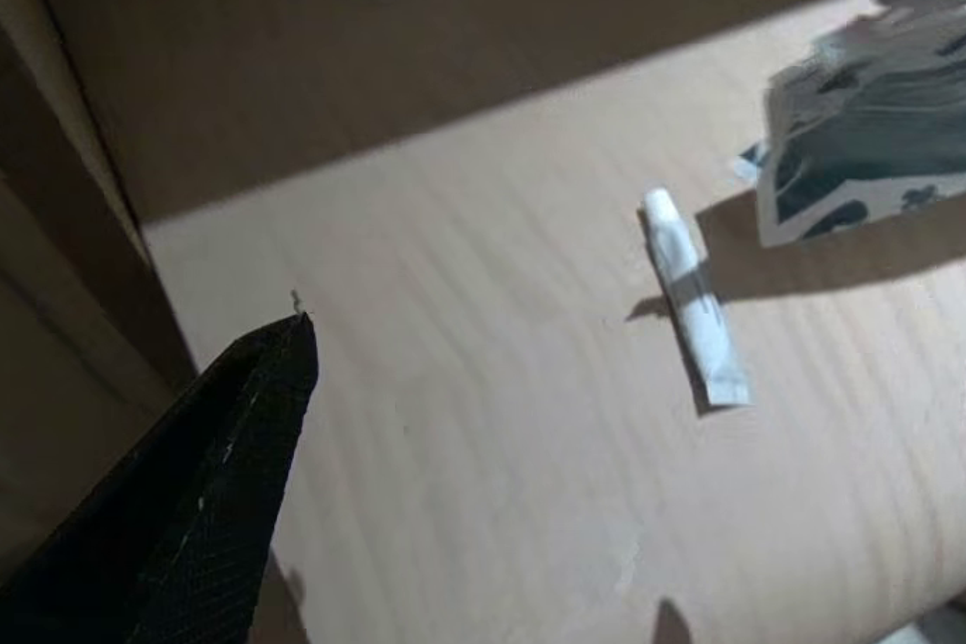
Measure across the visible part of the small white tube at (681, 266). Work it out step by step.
Actual size ≈ 7.5 cm
Edge pixels: (655, 190), (730, 408)
Apparent size = √((730 - 655)² + (408 - 190)²) = 231 px
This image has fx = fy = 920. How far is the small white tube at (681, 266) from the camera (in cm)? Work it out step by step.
Depth = focal length · actual size / apparent size = 920 · 7.5 / 231 = 29.9 cm
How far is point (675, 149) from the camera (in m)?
0.312
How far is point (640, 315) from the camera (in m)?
0.287
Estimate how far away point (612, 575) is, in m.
0.257
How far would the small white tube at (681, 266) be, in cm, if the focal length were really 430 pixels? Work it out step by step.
Depth = focal length · actual size / apparent size = 430 · 7.5 / 231 = 14.0 cm
